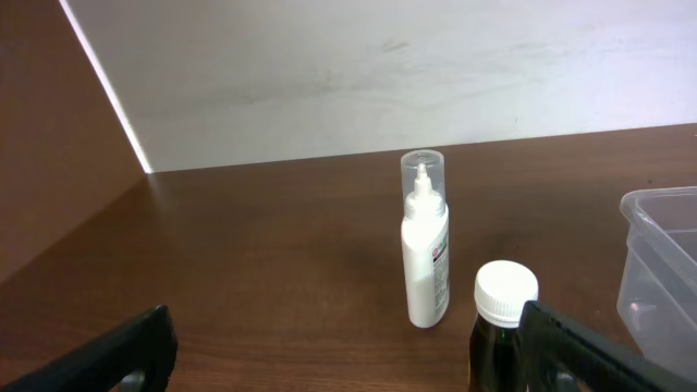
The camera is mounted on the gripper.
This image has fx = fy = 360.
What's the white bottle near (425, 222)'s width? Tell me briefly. 3cm wide.
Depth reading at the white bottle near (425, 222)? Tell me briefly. Looks like 25cm.
